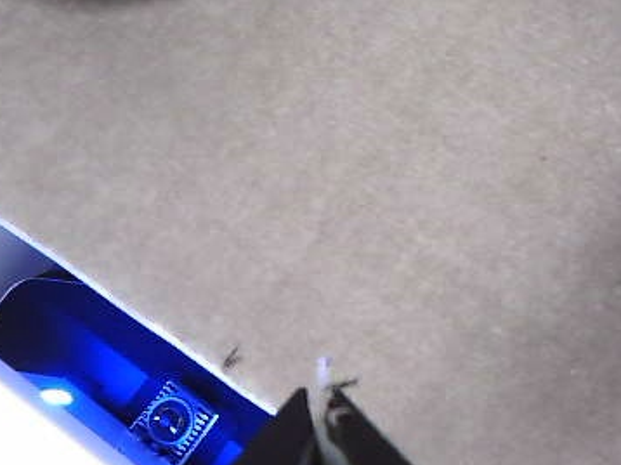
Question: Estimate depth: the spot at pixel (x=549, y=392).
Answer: 10.8 in, roughly.

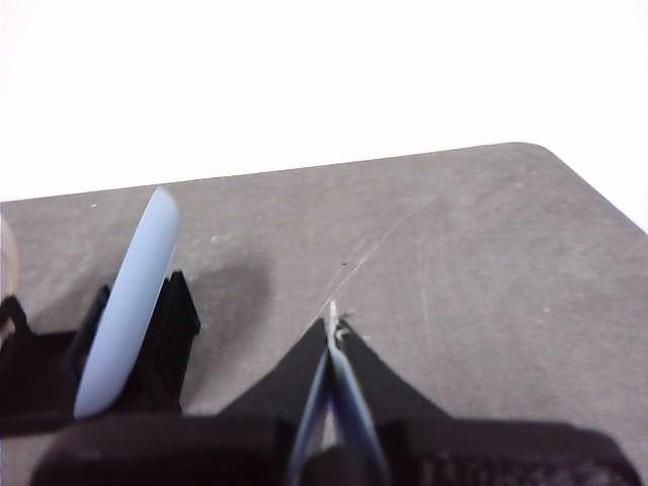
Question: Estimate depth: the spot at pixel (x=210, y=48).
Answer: 26.2 in, roughly.

